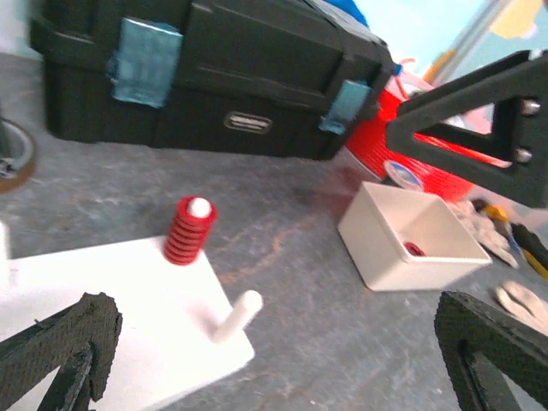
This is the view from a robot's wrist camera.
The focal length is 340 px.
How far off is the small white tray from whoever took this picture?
14.7 inches
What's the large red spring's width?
1.1 inches
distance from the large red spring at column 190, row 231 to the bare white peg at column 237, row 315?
3.0 inches
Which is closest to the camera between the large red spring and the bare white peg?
the bare white peg
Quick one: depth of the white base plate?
9.1 inches
